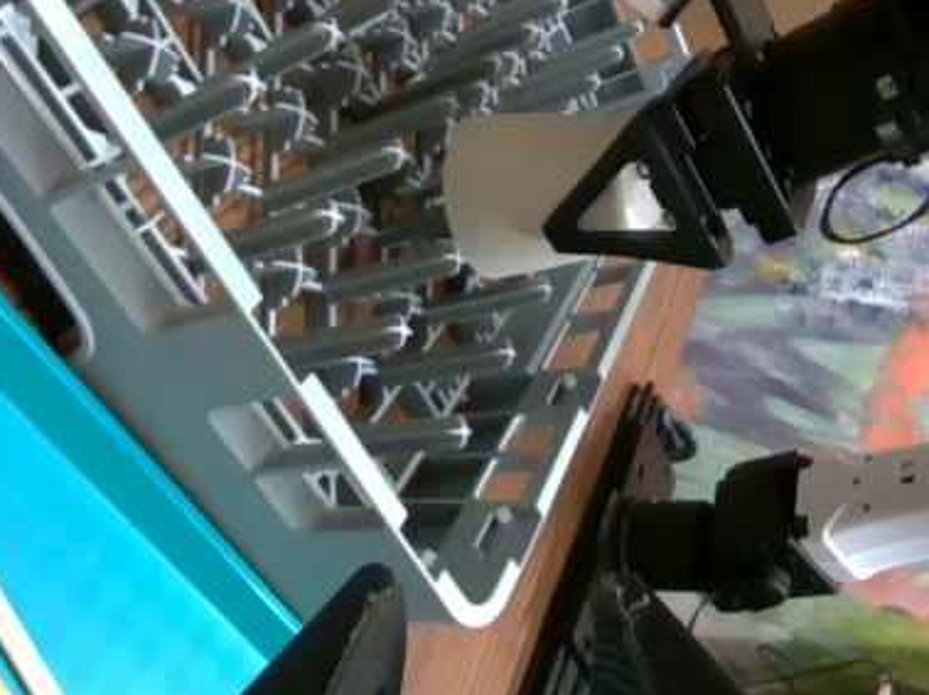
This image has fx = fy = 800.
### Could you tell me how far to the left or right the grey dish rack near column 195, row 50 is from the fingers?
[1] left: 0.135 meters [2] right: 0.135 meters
1

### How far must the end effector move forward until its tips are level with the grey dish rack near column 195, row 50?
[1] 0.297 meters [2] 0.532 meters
1

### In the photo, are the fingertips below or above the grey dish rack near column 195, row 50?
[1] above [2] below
2

